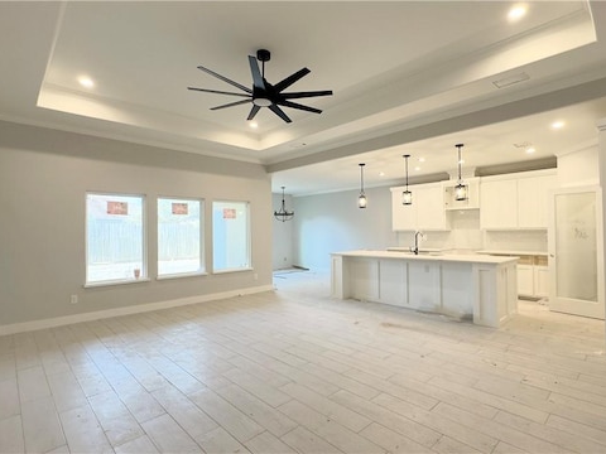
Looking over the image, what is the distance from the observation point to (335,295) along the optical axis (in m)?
6.59

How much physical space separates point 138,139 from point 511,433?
6192 mm

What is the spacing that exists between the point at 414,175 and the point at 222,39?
6.59 metres

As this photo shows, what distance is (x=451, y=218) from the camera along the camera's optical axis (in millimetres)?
7953

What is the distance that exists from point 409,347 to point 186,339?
8.91 feet

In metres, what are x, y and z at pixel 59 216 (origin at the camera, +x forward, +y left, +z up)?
(5.11, 3.57, 0.16)

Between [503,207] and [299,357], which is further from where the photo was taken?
[503,207]

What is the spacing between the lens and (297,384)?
2.94m

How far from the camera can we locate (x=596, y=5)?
2292mm

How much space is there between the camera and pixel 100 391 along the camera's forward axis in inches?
115

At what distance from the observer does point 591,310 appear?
188 inches

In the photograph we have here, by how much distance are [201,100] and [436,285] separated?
4.47 metres

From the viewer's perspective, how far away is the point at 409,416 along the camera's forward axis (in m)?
2.36

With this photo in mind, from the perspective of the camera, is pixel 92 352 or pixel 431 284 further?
pixel 431 284

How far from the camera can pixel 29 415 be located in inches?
102

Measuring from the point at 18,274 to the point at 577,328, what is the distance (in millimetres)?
7603

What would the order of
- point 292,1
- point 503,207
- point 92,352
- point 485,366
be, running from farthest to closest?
1. point 503,207
2. point 92,352
3. point 485,366
4. point 292,1

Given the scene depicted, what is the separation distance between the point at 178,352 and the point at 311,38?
11.8ft

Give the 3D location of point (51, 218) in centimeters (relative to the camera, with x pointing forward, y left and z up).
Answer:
(504, 365, 12)

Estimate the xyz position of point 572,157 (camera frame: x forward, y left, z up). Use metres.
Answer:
(5.39, -4.52, 1.17)

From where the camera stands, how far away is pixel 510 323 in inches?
181

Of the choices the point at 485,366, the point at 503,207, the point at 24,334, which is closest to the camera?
the point at 485,366
